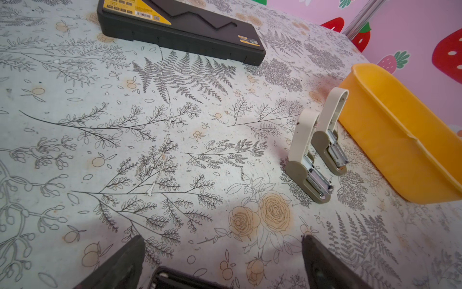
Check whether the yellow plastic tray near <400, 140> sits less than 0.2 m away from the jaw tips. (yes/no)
No.
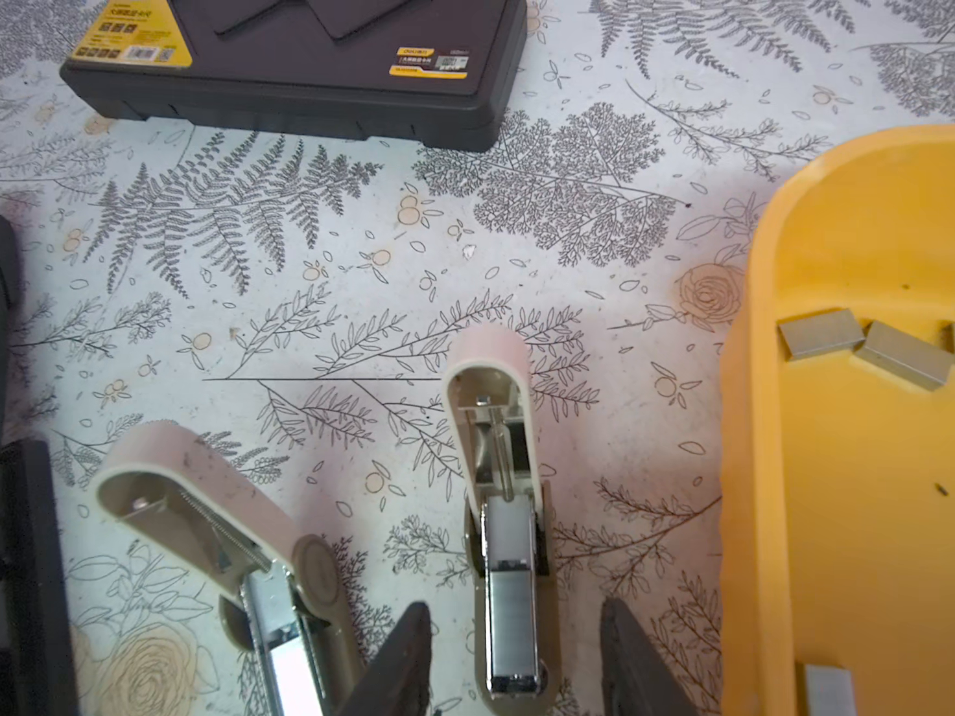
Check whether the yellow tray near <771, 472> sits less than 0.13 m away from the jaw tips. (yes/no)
Yes.
